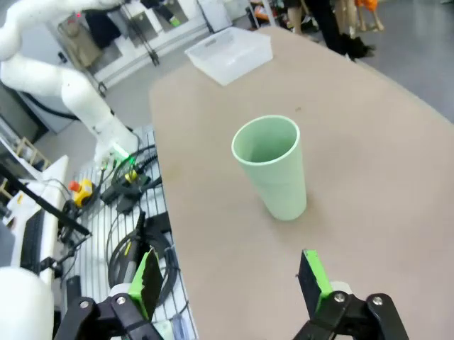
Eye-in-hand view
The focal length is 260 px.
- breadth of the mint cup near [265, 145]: 2.9 in.
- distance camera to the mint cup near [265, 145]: 14.4 in.
